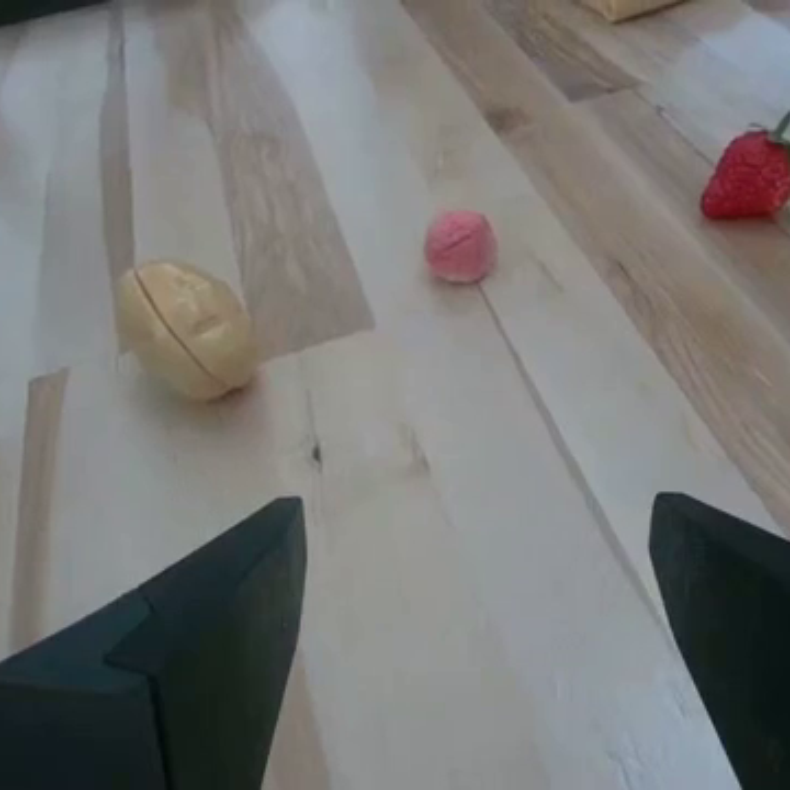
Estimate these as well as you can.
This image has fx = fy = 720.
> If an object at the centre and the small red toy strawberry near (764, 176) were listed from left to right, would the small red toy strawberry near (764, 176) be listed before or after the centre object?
after
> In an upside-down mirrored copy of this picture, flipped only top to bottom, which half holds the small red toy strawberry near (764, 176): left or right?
right
